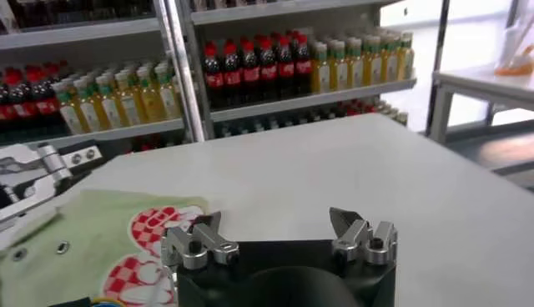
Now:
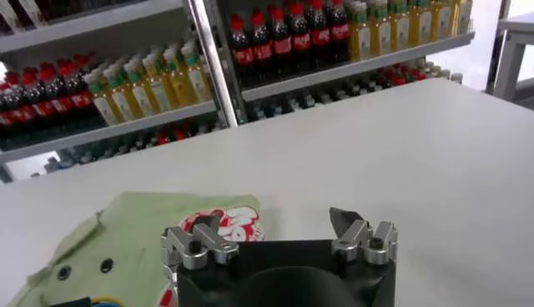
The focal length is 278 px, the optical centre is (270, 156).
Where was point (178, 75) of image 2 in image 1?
[149, 92]
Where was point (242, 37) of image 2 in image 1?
[214, 62]
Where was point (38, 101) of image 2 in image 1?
[0, 104]
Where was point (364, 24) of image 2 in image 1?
[324, 62]
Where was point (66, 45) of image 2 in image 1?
[36, 52]
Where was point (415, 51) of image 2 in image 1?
[367, 89]
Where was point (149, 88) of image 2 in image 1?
[120, 102]
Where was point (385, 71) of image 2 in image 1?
[343, 105]
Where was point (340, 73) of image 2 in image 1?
[301, 103]
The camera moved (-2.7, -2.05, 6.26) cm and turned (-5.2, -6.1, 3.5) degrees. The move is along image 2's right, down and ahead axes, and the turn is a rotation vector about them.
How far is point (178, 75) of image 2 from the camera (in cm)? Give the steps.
Match in image 1: (149, 92)
Lens distortion: small
Corrected for the turn = (149, 92) rotated by (5.2, 6.1, -3.5) degrees = (176, 75)
Shift in x = 176 - 178 = -2 px, too small to triangulate
Estimated depth ≈ 99.5 cm
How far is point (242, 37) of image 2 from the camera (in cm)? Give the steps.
Match in image 1: (214, 62)
Lens distortion: small
Corrected for the turn = (214, 62) rotated by (5.2, 6.1, -3.5) degrees = (236, 38)
Shift in x = 236 - 242 = -6 px, too small to triangulate
Estimated depth ≈ 95.1 cm
